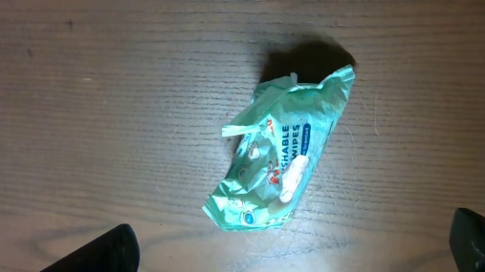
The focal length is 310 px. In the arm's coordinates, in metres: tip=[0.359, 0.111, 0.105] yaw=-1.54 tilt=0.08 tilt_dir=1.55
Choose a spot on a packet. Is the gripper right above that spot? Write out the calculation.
Packet: at (279, 151)
Where the gripper would land: (295, 141)
Error right in the image ≈ -0.008 m
Error up in the image ≈ -0.005 m
Image right, in the arm's axes = (cos(yaw), sin(yaw)) = (cos(-1.54), sin(-1.54)) = (0.031, -1.000)
Image up, in the arm's axes = (-sin(yaw), cos(yaw)) = (1.000, 0.031)
Move = error right * image right + error up * image up = -0.008 * (0.031, -1.000) + (-0.005) * (1.000, 0.031) = (-0.005, 0.008) m
Goal = tip + move = (0.359, 0.111) + (-0.005, 0.008) = (0.354, 0.119) m
Distance to move = sqrt((-0.005)^2 + 0.008^2) = 0.009 m
Lined up (within 0.02 m)? 0.009 < 0.02, so yes
